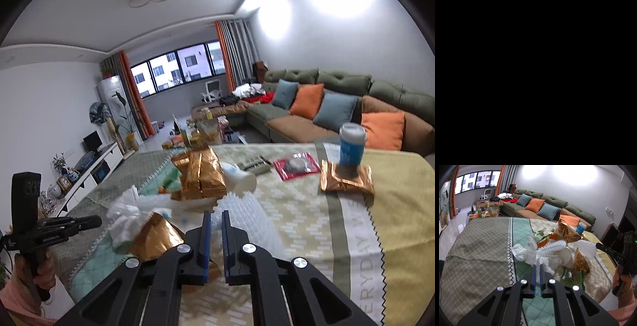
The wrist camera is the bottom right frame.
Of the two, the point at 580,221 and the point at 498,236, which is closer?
the point at 498,236

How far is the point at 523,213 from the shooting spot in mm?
1433

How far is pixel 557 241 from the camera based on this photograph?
184mm

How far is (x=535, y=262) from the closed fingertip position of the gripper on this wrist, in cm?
1.9

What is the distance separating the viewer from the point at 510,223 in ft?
0.941

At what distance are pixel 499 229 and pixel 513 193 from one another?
9.724ft

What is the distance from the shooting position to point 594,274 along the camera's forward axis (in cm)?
21.4

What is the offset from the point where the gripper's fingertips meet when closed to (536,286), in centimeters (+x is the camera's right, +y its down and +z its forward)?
(-0.3, 4.6, 1.4)

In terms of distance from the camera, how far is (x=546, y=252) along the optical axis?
0.163 m

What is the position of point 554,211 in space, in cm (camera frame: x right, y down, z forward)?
(33.7, -73.8, 141.0)

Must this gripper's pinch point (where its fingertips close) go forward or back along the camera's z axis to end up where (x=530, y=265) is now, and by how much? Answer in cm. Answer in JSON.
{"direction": "forward", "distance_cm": 4.6}

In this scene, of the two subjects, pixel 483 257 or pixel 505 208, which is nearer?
pixel 483 257

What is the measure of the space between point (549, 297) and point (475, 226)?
326 mm

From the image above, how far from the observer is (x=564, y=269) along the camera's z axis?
0.627 ft

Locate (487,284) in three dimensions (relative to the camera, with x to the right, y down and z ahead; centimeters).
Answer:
(-9.7, 7.1, 10.9)

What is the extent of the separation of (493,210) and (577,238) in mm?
1062

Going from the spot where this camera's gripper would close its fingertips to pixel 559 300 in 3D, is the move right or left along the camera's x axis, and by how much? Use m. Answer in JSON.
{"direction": "right", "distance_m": 0.018}

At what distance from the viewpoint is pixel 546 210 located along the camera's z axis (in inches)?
56.93

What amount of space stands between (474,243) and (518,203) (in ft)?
7.019

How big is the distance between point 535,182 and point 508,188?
150.1 centimetres

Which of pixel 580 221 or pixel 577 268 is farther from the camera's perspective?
pixel 580 221

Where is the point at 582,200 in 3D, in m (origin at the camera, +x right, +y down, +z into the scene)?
(0.971, -1.043, 1.232)

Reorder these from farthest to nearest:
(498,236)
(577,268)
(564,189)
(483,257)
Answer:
(564,189)
(498,236)
(577,268)
(483,257)

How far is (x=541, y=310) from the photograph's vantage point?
108 millimetres

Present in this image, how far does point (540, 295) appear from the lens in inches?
5.13

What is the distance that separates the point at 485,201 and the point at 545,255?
1.824 metres

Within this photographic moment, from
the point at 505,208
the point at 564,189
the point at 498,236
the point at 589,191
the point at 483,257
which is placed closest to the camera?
the point at 483,257
